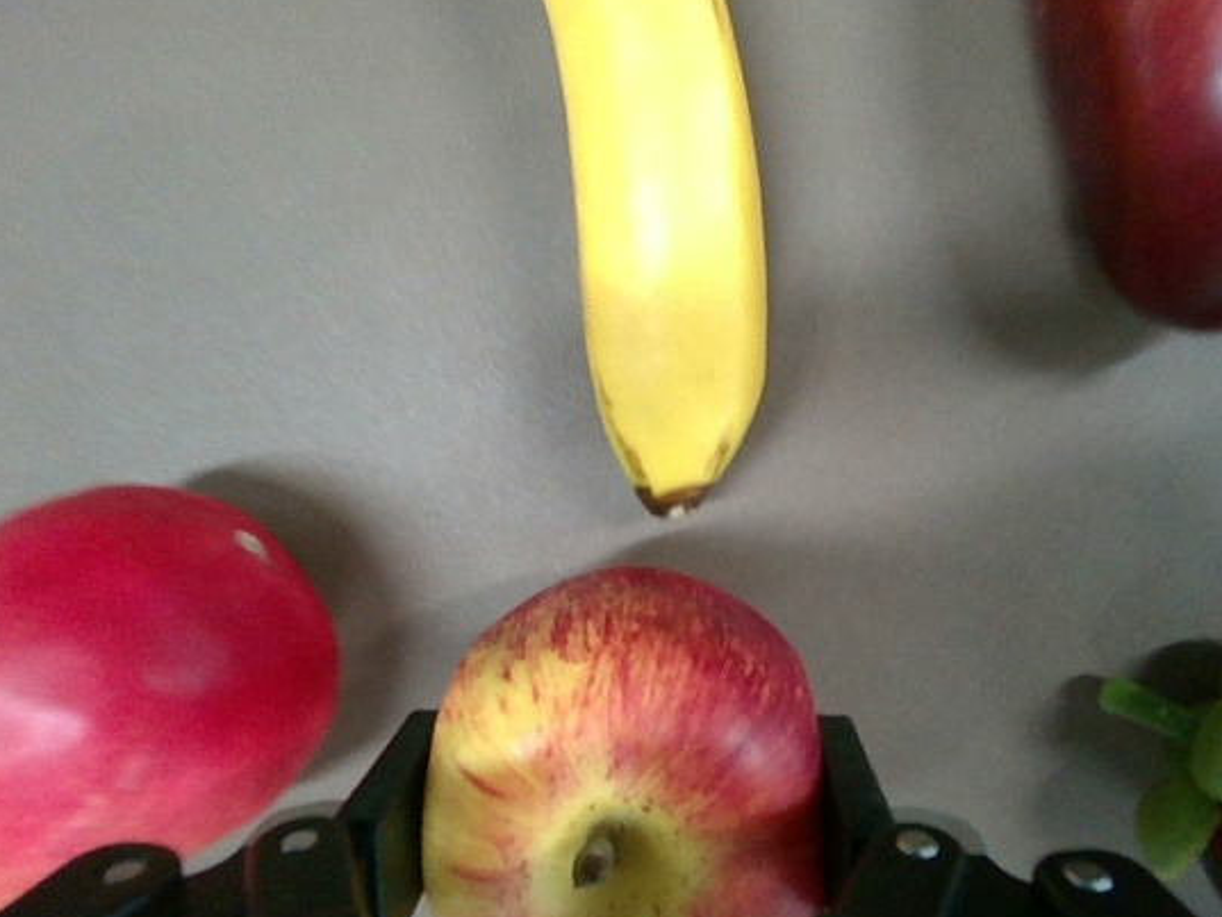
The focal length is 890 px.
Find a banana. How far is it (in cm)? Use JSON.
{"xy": [661, 135], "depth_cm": 15.6}
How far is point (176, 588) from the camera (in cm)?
15.2
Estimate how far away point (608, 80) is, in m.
0.16
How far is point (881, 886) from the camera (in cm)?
10.4
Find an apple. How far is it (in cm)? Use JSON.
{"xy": [620, 833], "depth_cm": 13.1}
